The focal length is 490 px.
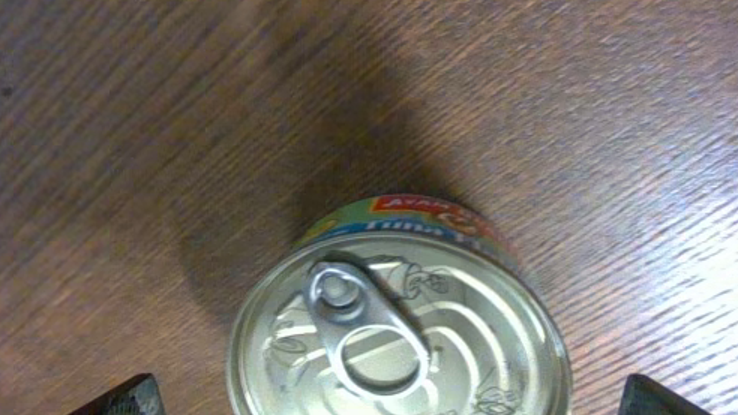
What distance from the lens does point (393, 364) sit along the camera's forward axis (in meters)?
0.103

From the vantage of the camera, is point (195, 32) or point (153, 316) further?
point (153, 316)

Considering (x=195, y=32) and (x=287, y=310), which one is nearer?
(x=287, y=310)

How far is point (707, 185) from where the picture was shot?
0.112 metres

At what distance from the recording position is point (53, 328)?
15.6cm

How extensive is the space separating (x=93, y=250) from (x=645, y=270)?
0.153m

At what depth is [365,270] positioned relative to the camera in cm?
9.7

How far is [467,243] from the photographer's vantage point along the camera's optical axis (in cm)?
9.7

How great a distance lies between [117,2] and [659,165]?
0.137m

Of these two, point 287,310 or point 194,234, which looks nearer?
point 287,310

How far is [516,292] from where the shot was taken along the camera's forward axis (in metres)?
0.096

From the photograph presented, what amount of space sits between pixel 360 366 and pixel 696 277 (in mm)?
89

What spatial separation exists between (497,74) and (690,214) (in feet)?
0.195

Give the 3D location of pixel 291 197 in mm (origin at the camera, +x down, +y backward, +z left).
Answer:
(-3, -130, 20)

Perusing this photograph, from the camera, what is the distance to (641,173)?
0.114 metres

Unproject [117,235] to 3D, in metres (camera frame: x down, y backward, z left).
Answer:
(0.008, -0.142, 0.072)

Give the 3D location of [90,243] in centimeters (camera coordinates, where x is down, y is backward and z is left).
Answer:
(1.1, -14.4, 8.0)

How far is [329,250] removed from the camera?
0.097 m

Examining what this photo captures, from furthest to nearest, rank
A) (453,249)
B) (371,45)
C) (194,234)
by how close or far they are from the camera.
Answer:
(194,234) → (371,45) → (453,249)

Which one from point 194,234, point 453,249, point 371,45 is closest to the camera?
point 453,249

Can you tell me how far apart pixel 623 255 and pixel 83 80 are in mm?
146

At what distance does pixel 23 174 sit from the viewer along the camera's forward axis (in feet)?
0.462

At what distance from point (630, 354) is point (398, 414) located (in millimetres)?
69
